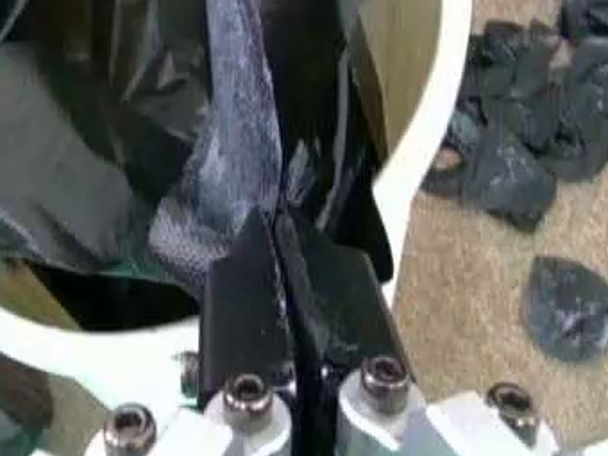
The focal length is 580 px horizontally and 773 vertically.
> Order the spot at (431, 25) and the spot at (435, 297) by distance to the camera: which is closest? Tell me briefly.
The spot at (431, 25) is closest.
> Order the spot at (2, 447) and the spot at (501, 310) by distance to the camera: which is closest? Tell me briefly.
The spot at (2, 447) is closest.
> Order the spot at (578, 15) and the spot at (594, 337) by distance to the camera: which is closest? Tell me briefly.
The spot at (594, 337) is closest.
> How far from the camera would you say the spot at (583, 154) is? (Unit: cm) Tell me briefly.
50.8 cm.
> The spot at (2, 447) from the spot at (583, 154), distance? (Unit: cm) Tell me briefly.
~47.9 cm
